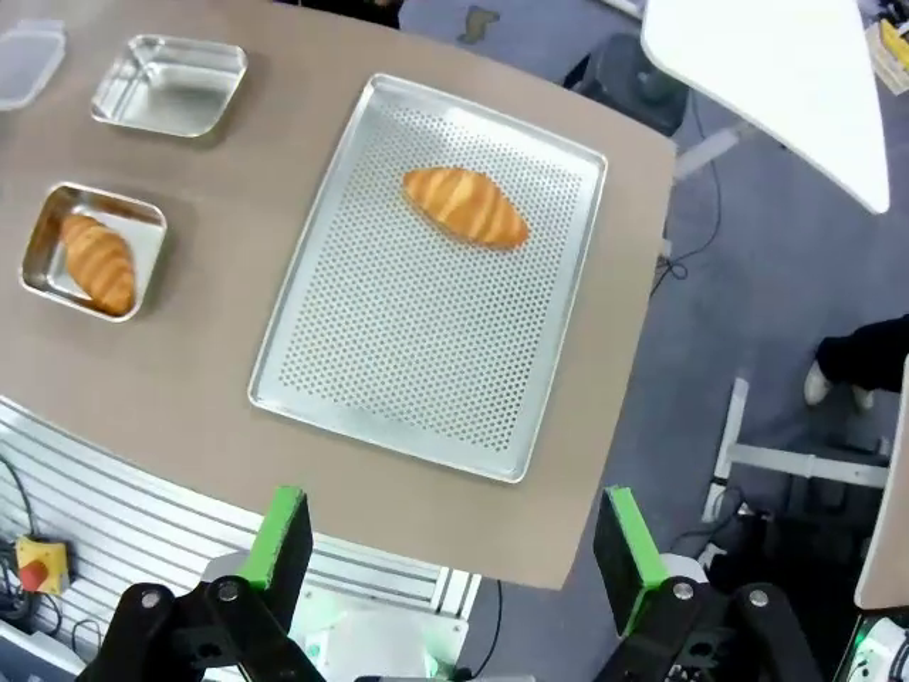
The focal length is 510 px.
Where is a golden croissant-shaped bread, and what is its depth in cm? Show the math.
Location: (462, 199)
Endpoints: (418, 169), (523, 242)
Size in the image = sqrt((523 - 418)^2 + (242 - 169)^2) = 128 px
Physical size ≈ 13.8 cm
Distance from the camera = focal length * physical size / size in the image = 510 * 13.8 / 128 = 55.0 cm
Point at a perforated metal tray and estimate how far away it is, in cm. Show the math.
Location: (412, 341)
Endpoints: (303, 235), (567, 317)
Size in the image = sqrt((567 - 303)^2 + (317 - 235)^2) = 276 px
Physical size ≈ 30.7 cm
Distance from the camera = focal length * physical size / size in the image = 510 * 30.7 / 276 = 56.7 cm
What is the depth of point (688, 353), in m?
1.589
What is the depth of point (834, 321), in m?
1.720
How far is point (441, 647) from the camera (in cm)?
64.3
